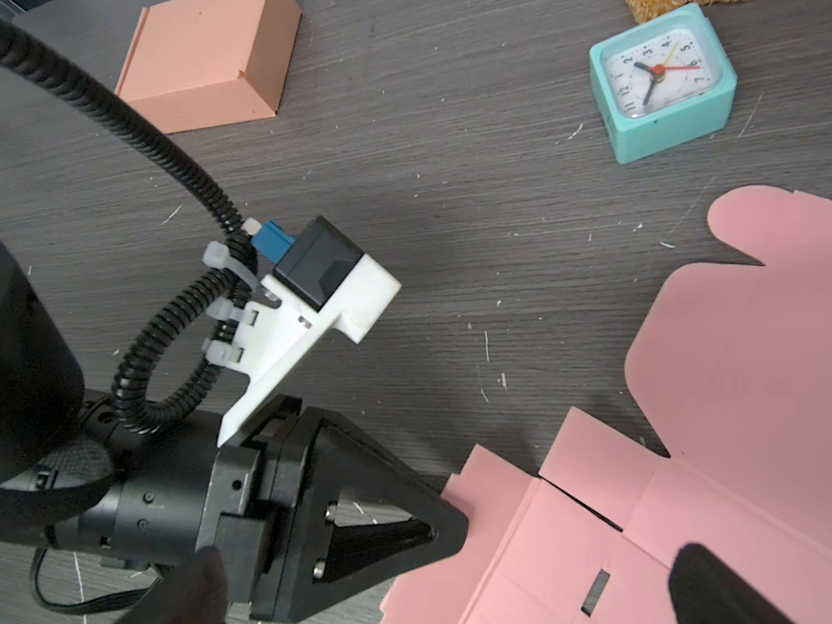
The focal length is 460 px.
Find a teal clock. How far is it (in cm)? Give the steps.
Pixel: (660, 72)
Opposite edges: (643, 25), (685, 141)
Size in pixels = sqrt((685 - 643)**2 + (141 - 25)**2) = 123 px
True size ~ 6.4 cm
Depth = focal length * true size / size in pixels = 460 * 6.4 / 123 = 23.9 cm
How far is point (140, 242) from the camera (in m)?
0.40
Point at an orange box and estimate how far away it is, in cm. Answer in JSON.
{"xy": [203, 75], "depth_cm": 36.7}
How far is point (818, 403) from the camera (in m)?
0.20
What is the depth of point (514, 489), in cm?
23.2
